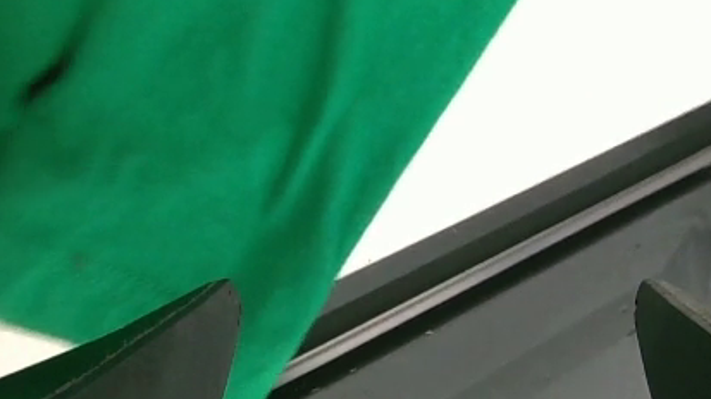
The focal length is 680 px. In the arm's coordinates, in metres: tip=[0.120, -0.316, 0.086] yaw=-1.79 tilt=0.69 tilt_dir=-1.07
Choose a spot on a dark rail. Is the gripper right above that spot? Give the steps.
Dark rail: pixel (575, 245)
Spot straight below the gripper: (314, 189)
Gap right in the picture ≈ 0.115 m
Gap up in the picture ≈ -0.054 m
Picture right, in the arm's axes = (cos(yaw), sin(yaw)) = (cos(-1.79), sin(-1.79)) = (-0.217, -0.976)
Picture up, in the arm's axes = (-sin(yaw), cos(yaw)) = (0.976, -0.217)
Move = gap right × picture right + gap up × picture up = 0.115 × (-0.217, -0.976) + (-0.054) × (0.976, -0.217) = (-0.078, -0.101) m
Goal = tip + move = (0.120, -0.316) + (-0.078, -0.101) = (0.042, -0.417) m
Distance to move = √((-0.078)² + (-0.101)²) = 0.128 m
Lined up (within 0.02 m)? 0.128 ≥ 0.02, so no
